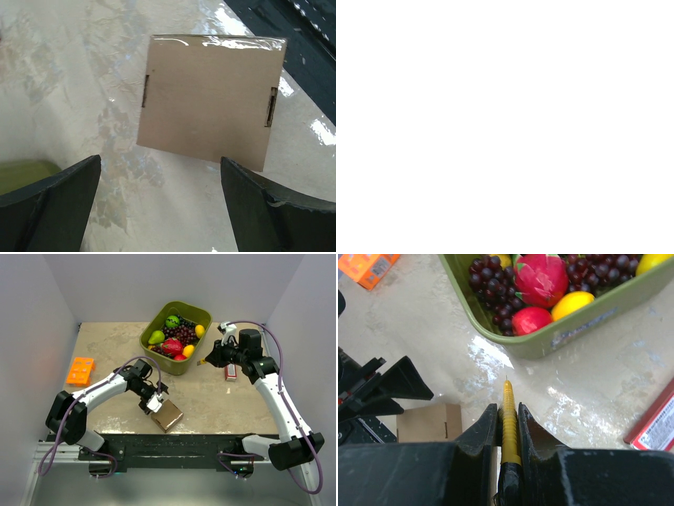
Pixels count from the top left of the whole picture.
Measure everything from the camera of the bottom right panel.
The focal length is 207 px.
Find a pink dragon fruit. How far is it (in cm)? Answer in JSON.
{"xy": [540, 277], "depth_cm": 33.7}
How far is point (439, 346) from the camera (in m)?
0.487
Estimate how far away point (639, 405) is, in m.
0.372
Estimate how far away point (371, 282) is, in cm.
55.0
